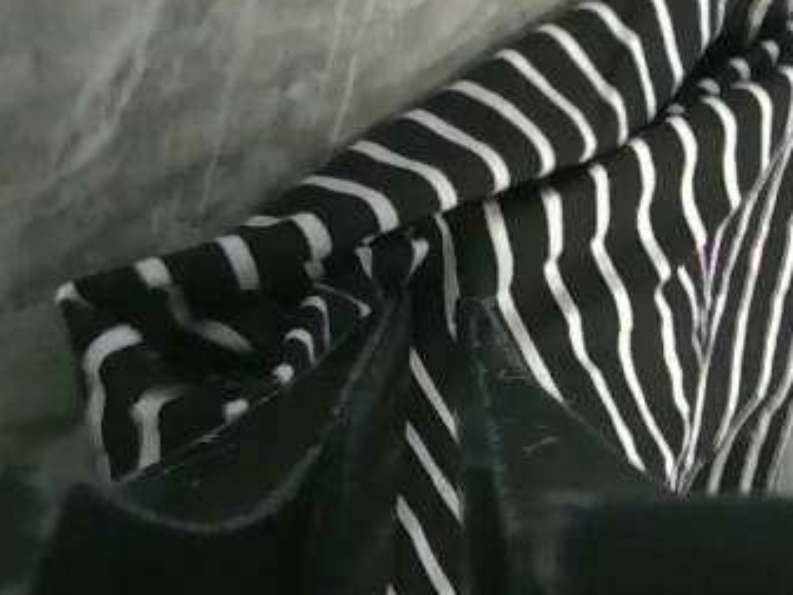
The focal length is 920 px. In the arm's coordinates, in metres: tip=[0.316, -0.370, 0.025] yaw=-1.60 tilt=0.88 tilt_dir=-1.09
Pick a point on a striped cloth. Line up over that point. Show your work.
Striped cloth: pixel (624, 186)
Going straight down, the gripper lands at: (421, 312)
Error right in the picture ≈ 0.045 m
Error up in the picture ≈ 0.010 m
Picture right, in the arm's axes = (cos(yaw), sin(yaw)) = (cos(-1.60), sin(-1.60)) = (-0.029, -1.000)
Picture up, in the arm's axes = (-sin(yaw), cos(yaw)) = (1.000, -0.029)
Move = error right × picture right + error up × picture up = 0.045 × (-0.029, -1.000) + 0.010 × (1.000, -0.029) = (0.009, -0.045) m
New position = tip + move = (0.316, -0.370) + (0.009, -0.045) = (0.325, -0.415) m
Length of the move = √(0.009² + (-0.045)²) = 0.046 m
Lined up before the move (within 0.02 m)? 0.046 ≥ 0.02, so no
